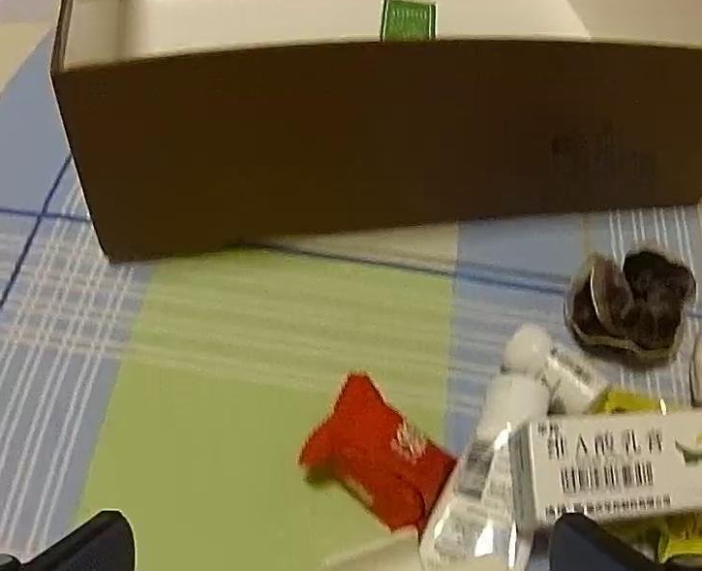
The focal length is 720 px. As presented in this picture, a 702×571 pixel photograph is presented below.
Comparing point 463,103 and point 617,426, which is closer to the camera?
point 617,426

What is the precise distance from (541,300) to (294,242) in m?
0.126

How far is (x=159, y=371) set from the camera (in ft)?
1.020

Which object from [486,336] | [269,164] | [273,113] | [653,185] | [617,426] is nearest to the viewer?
[617,426]

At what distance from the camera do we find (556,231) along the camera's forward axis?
1.233 feet

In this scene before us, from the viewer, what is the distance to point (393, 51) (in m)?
0.271

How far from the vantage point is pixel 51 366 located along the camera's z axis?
0.307m

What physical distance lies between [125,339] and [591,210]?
0.827ft

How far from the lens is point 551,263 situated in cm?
36.3

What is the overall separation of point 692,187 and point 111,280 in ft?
1.051

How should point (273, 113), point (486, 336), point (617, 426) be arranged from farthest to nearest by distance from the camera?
1. point (486, 336)
2. point (273, 113)
3. point (617, 426)

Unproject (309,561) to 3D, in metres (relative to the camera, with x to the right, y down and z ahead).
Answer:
(-0.016, 0.106, 0.265)

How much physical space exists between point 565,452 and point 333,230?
16.5 centimetres

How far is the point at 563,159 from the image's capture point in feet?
1.127

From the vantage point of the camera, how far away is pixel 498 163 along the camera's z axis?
337 mm

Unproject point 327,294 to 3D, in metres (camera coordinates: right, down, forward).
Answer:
(-0.011, 0.004, 0.343)

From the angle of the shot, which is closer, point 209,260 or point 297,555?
point 297,555

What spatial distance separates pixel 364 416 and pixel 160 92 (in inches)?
5.85

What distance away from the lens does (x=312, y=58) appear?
0.267 m

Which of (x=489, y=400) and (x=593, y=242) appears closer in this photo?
(x=489, y=400)

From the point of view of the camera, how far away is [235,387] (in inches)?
12.19

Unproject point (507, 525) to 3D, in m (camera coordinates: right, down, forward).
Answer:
(0.061, 0.092, 0.263)

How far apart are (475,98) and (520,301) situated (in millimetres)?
105
